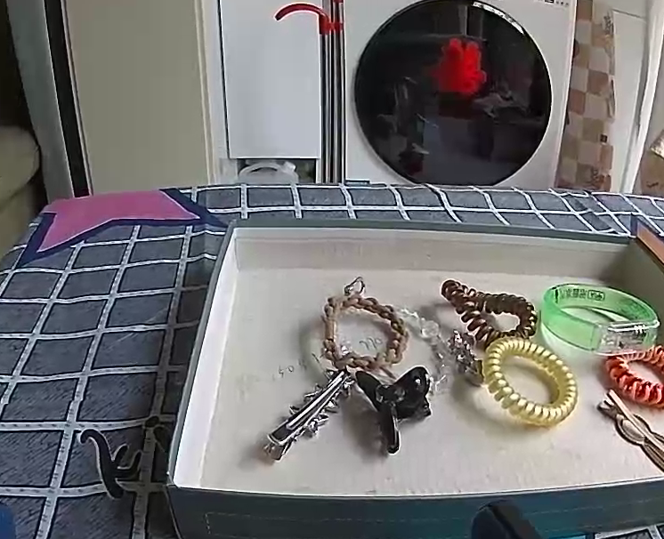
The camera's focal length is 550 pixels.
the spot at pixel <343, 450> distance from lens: 22.4 cm
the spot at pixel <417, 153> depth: 133.8 cm
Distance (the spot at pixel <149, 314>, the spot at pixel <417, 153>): 112.1 cm
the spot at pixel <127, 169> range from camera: 104.3 cm
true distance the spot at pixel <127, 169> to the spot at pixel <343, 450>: 95.9 cm
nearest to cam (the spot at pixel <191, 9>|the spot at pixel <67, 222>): the spot at pixel <67, 222>
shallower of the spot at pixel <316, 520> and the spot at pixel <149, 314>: the spot at pixel <316, 520>
